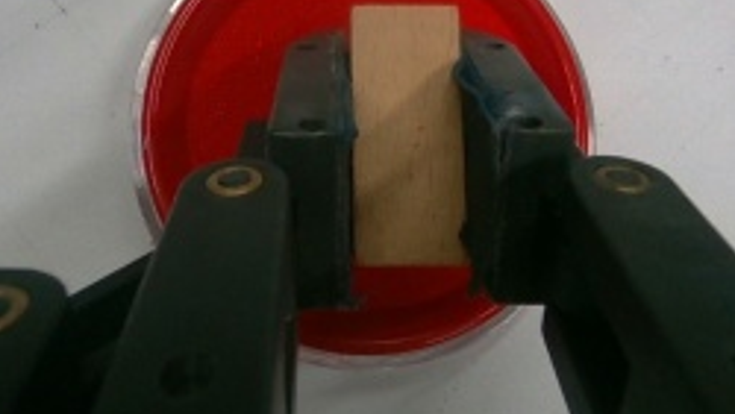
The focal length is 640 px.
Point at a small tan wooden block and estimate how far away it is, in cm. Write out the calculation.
Position in the image: (407, 36)
Endpoints: (402, 5), (410, 264)
Apparent size = √((410 − 402)² + (264 − 5)²) = 259 px
True size ≈ 3.8 cm
Depth = focal length × true size / apparent size = 640 × 3.8 / 259 = 9.4 cm
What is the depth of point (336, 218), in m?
0.08
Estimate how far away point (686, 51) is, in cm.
13.2
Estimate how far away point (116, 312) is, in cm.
7.2
